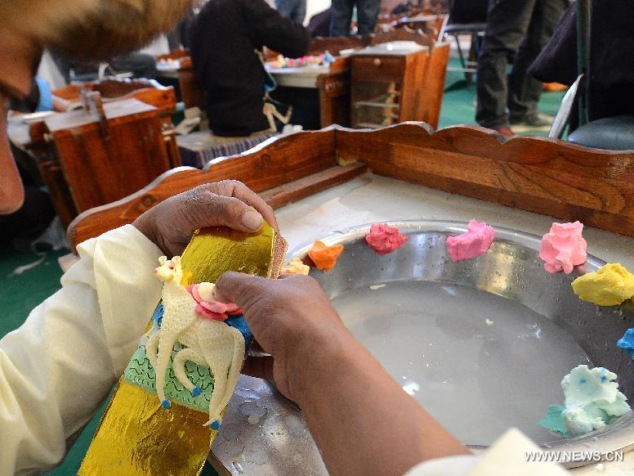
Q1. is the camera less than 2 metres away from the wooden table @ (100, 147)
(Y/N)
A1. Y

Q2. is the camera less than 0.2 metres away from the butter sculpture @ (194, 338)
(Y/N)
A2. N

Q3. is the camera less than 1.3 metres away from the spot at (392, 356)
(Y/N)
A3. Y

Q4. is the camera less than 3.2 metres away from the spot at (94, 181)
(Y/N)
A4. Y

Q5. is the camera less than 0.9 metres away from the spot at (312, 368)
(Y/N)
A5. Y

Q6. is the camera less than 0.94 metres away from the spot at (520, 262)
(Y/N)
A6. Y

